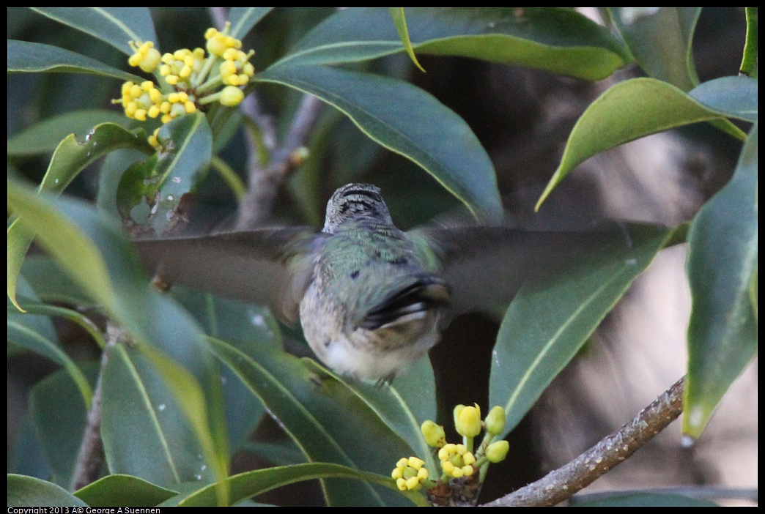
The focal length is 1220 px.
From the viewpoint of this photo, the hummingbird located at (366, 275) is 26.1 centimeters away.
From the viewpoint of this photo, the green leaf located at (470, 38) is 28.0 centimeters away.
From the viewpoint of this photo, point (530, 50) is 28.3 centimeters away.
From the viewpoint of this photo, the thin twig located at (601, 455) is 23.0 centimeters away.
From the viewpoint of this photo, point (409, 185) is 40.6 centimeters away.
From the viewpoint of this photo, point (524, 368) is 27.5 centimeters away.
